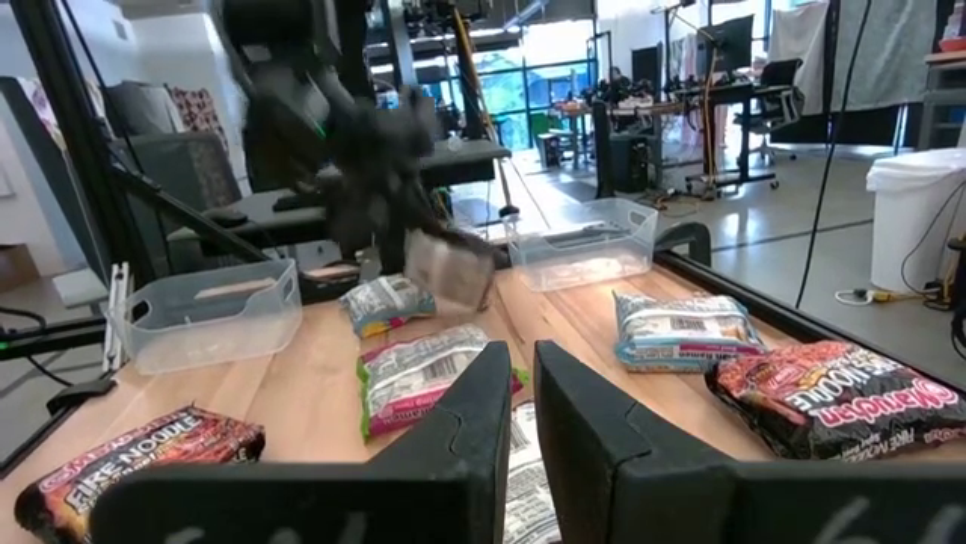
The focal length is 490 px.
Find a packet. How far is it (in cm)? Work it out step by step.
Location: (679, 334)
Edge pixels: (620, 332), (757, 336)
Size in pixels = √((757 − 620)² + (336 − 332)²) = 137 px
Physical size ≈ 11.7 cm
Distance from the camera = focal length × physical size ÷ size in pixels = 490 × 11.7 ÷ 137 = 41.8 cm
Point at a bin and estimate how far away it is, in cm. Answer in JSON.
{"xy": [913, 180], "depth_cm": 206.2}
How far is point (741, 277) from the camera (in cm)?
268.9
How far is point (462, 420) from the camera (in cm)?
6.9
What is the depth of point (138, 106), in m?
2.28
